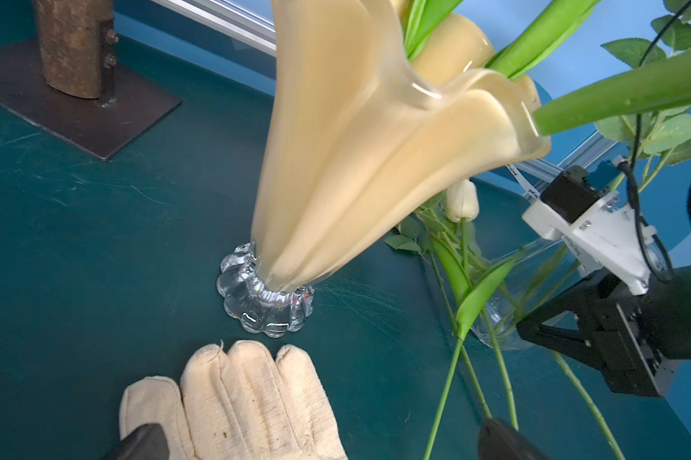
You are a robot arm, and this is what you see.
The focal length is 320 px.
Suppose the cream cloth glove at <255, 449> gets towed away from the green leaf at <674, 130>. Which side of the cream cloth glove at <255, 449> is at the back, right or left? right
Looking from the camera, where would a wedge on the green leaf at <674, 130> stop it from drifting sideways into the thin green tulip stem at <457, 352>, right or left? left
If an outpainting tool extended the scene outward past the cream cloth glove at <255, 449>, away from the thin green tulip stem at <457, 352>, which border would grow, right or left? left
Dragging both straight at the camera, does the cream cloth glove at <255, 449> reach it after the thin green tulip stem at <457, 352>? no
